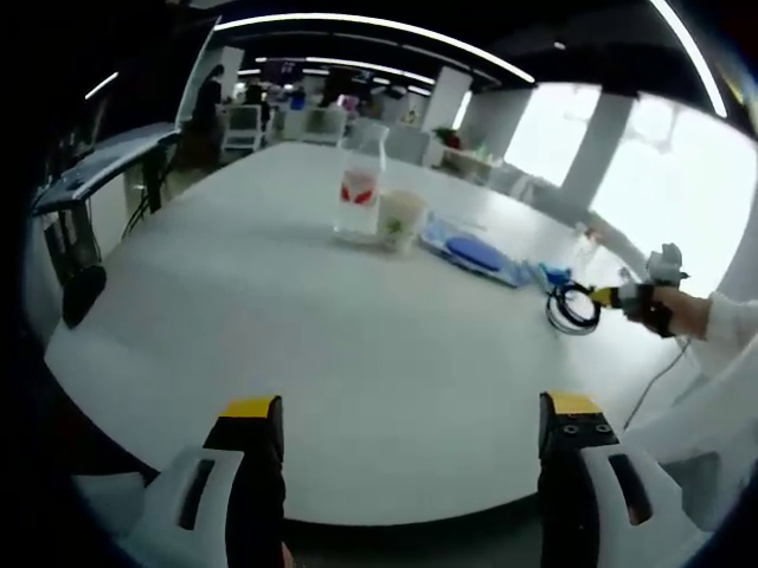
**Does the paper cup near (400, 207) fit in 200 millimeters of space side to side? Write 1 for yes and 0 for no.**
1

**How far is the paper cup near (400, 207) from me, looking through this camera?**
It's roughly 33.4 centimeters from the lens.

